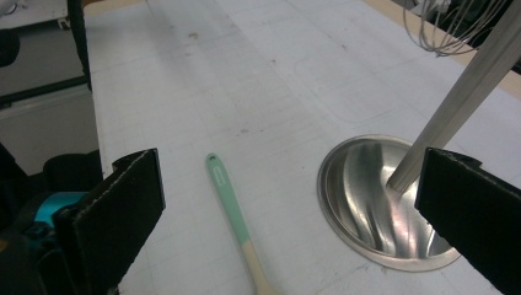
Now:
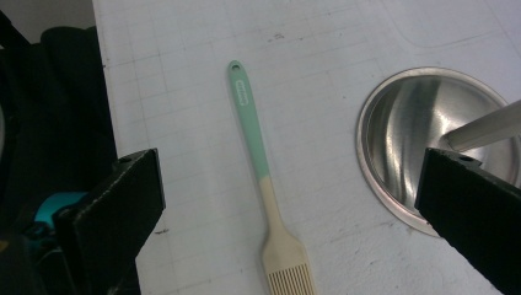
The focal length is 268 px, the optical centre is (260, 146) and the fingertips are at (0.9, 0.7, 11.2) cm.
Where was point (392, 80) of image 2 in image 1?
[337, 148]
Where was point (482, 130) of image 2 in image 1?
[407, 169]
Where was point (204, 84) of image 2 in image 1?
[187, 174]
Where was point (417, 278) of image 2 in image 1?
out of view
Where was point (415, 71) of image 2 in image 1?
[354, 139]
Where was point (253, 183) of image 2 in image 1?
[237, 250]
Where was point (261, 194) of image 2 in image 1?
[245, 258]
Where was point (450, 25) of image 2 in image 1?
[370, 105]
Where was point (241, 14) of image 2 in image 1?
[213, 119]
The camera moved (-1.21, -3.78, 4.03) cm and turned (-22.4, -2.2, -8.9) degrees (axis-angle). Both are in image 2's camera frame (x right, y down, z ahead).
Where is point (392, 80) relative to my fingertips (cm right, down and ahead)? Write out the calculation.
Match in image 1: (337, 148)
Lens distortion: small
Without the rotation = (337, 148) rotated by (22.4, 2.2, 8.9) degrees = (361, 52)
Shift in x = 361 − 392 = -31 px
Pixels from centre = 361 − 260 = 101 px
Depth = (focal length × move right − pixels from centre × move ahead) / shift = (268 × (-1.21) − 101 × 4.03) / (-31) = (-324.28 − 407.03) / (-31) = -731.31 / (-31) = 23.6 cm
Right of the camera = (x − centre x) × depth / focal length = (392 − 260) × 23.6 / 268 = 11.6 cm
Down from the camera = (y − centre y) × depth / focal length = (80 − 146) × 23.6 / 268 = -5.8 cm
Offset = (right, down, depth) − fingertips = (11.6, -5.8, 23.6) − (0.9, 0.7, 11.2) = (10.7, -6.5, 12.4) cm
Between the fingers? no
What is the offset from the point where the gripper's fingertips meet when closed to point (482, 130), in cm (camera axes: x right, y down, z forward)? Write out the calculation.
Match in image 1: (407, 169)
Lens distortion: small
Without the rotation = (407, 169) rotated by (22.4, 2.2, 8.9) degrees = (428, 87)
Shift in x = 428 − 482 = -54 px
Pixels from centre = 428 − 260 = 168 px
Depth = (focal length × move right − pixels from centre × move ahead) / shift = (268 × (-1.21) − 168 × 4.03) / (-54) = (-324.28 − 677.04) / (-54) = -1001.32 / (-54) = 18.5 cm
Right of the camera ≈ 15.5 cm
Down from the camera ≈ -1.1 cm
Offset = (right, down, depth) − fingertips = (15.5, -1.1, 18.5) − (0.9, 0.7, 11.2) = (14.6, -1.8, 7.3) cm
Between the fingers? no
